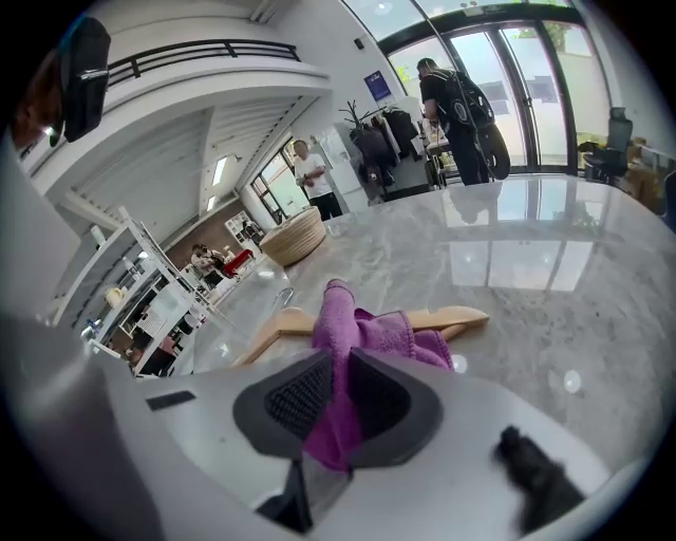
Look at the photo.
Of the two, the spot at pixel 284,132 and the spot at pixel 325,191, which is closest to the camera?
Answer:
It looks like the spot at pixel 325,191 is nearer.
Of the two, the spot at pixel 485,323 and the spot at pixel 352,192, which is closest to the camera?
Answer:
It looks like the spot at pixel 485,323 is nearer.
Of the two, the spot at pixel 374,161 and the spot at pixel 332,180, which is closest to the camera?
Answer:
It looks like the spot at pixel 374,161 is nearer.
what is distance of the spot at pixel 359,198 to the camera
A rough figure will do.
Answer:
Around 2.6 metres.
